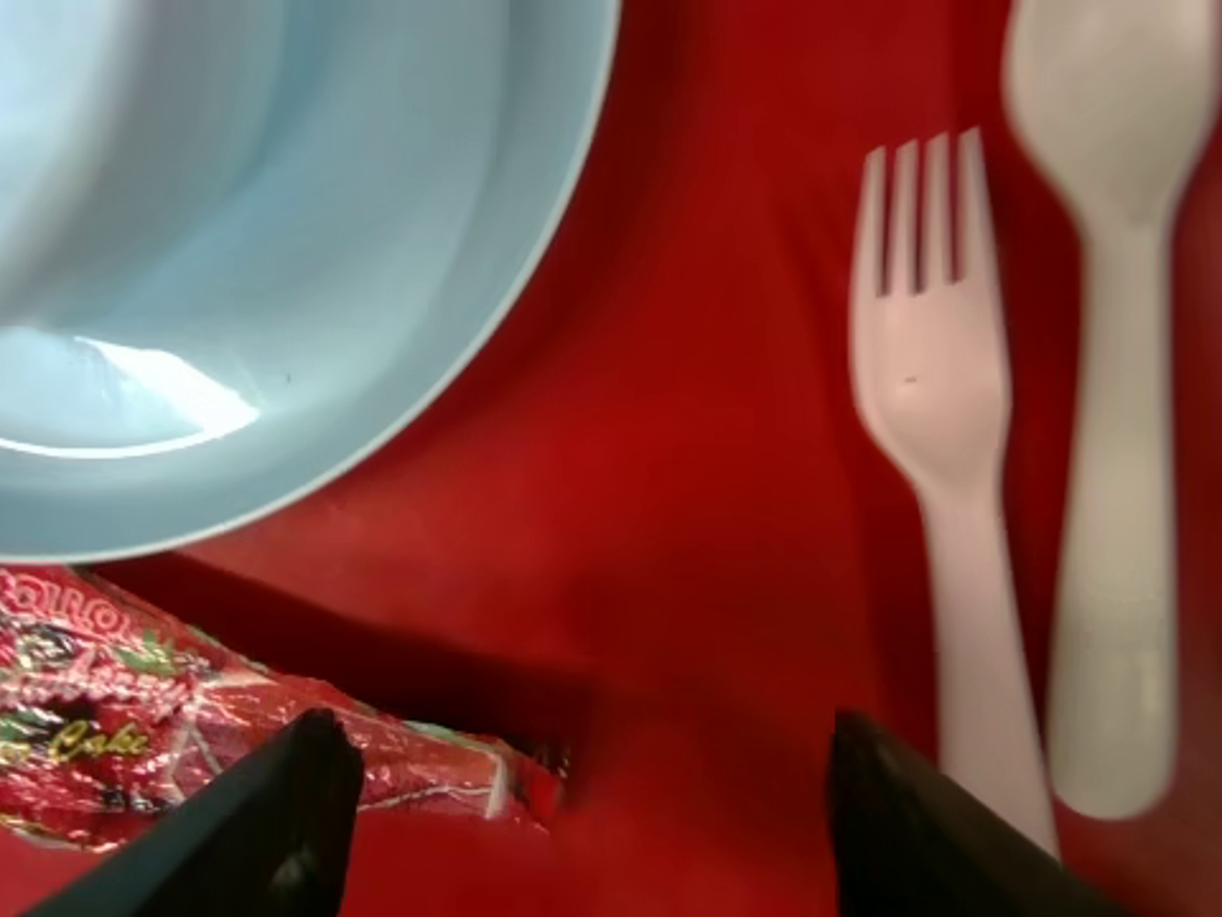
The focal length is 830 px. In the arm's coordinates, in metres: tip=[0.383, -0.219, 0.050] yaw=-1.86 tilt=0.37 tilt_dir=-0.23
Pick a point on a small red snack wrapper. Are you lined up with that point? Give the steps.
Small red snack wrapper: at (39, 699)
Spot straight below the gripper: (593, 622)
Offset right in the image ≈ -0.094 m
Offset up in the image ≈ -0.012 m
Image right, in the arm's axes = (cos(yaw), sin(yaw)) = (cos(-1.86), sin(-1.86)) = (-0.285, -0.958)
Image up, in the arm's axes = (-sin(yaw), cos(yaw)) = (0.958, -0.285)
Move = offset right × image right + offset up × image up = -0.094 × (-0.285, -0.958) + (-0.012) × (0.958, -0.285) = (0.015, 0.093) m
Goal = tip + move = (0.383, -0.219) + (0.015, 0.093) = (0.398, -0.126) m
Distance to move = √(0.015² + 0.093²) = 0.094 m
Lined up (within 0.02 m)? 0.094 ≥ 0.02, so no
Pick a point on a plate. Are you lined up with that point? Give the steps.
Plate: at (95, 436)
Spot straight below the gripper: (593, 622)
Offset right in the image ≈ -0.086 m
Offset up in the image ≈ 0.032 m
Image right, in the arm's axes = (cos(yaw), sin(yaw)) = (cos(-1.86), sin(-1.86)) = (-0.285, -0.958)
Image up, in the arm's axes = (-sin(yaw), cos(yaw)) = (0.958, -0.285)
Move = offset right × image right + offset up × image up = -0.086 × (-0.285, -0.958) + 0.032 × (0.958, -0.285) = (0.055, 0.073) m
Goal = tip + move = (0.383, -0.219) + (0.055, 0.073) = (0.438, -0.146) m
Distance to move = √(0.055² + 0.073²) = 0.091 m
Lined up (within 0.02 m)? 0.091 ≥ 0.02, so no
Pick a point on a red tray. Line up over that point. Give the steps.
Red tray: at (609, 569)
Spot straight below the gripper: (593, 622)
Offset right in the image ≈ 0.003 m
Offset up in the image ≈ 0.009 m
Image right, in the arm's axes = (cos(yaw), sin(yaw)) = (cos(-1.86), sin(-1.86)) = (-0.285, -0.958)
Image up, in the arm's axes = (-sin(yaw), cos(yaw)) = (0.958, -0.285)
Move = offset right × image right + offset up × image up = 0.003 × (-0.285, -0.958) + 0.009 × (0.958, -0.285) = (0.008, -0.005) m
Goal = tip + move = (0.383, -0.219) + (0.008, -0.005) = (0.391, -0.224) m
Distance to move = √(0.008² + (-0.005)²) = 0.009 m
Lined up before the move (within 0.02 m)? 0.009 < 0.02, so yes
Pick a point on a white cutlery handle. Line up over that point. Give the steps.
White cutlery handle: at (1113, 717)
Spot straight below the gripper: (593, 622)
Offset right in the image ≈ 0.091 m
Offset up in the image ≈ -0.014 m
Image right, in the arm's axes = (cos(yaw), sin(yaw)) = (cos(-1.86), sin(-1.86)) = (-0.285, -0.958)
Image up, in the arm's axes = (-sin(yaw), cos(yaw)) = (0.958, -0.285)
Move = offset right × image right + offset up × image up = 0.091 × (-0.285, -0.958) + (-0.014) × (0.958, -0.285) = (-0.039, -0.083) m
Goal = tip + move = (0.383, -0.219) + (-0.039, -0.083) = (0.344, -0.302) m
Distance to move = √((-0.039)² + (-0.083)²) = 0.092 m
Lined up before the move (within 0.02 m)? 0.092 ≥ 0.02, so no
